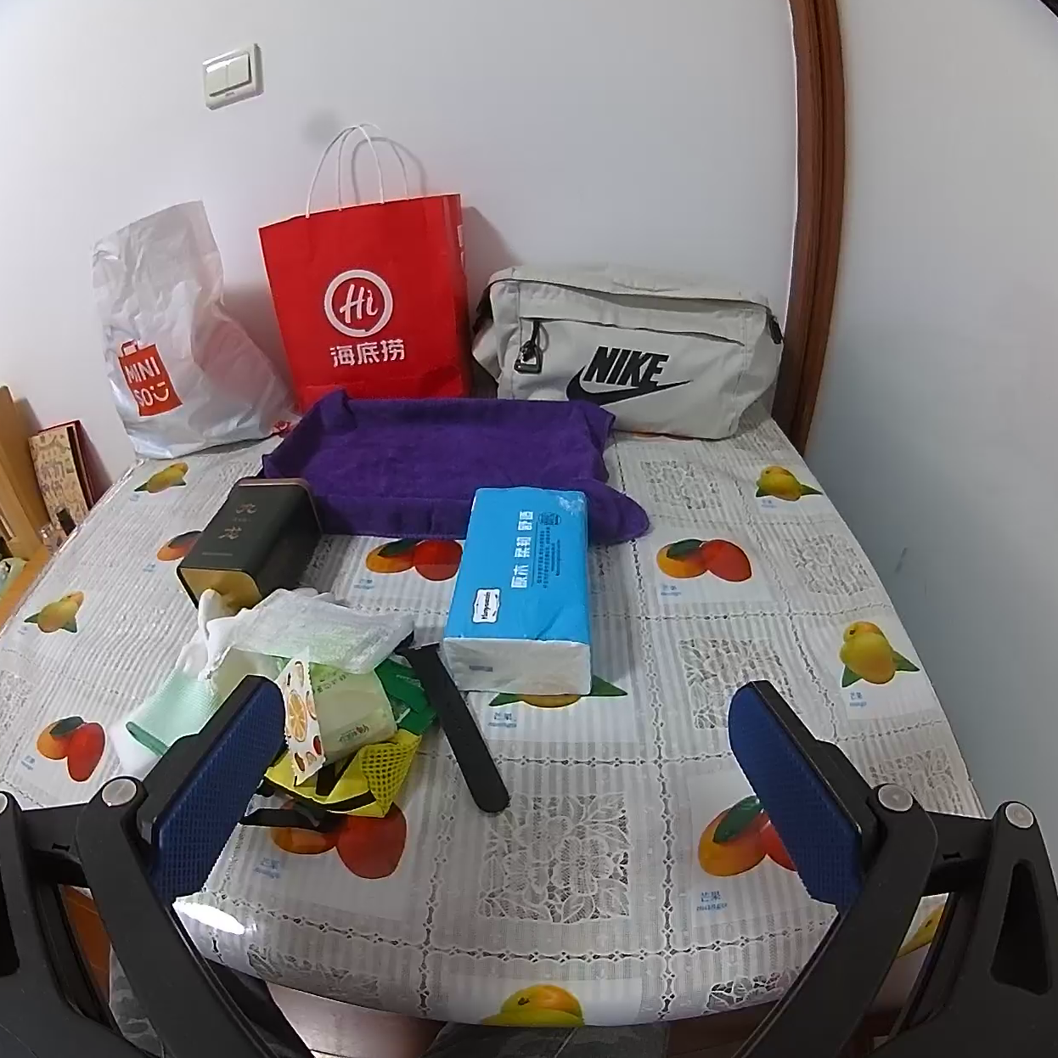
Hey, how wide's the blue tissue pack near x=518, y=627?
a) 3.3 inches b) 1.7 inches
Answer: a
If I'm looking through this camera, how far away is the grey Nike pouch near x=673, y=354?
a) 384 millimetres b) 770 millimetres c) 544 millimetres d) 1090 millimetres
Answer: c
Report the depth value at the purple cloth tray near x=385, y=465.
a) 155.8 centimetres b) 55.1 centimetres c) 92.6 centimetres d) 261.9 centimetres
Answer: b
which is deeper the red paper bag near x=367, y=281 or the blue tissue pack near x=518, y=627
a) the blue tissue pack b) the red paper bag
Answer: b
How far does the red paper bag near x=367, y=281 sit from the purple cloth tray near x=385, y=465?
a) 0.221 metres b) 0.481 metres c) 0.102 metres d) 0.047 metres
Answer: a
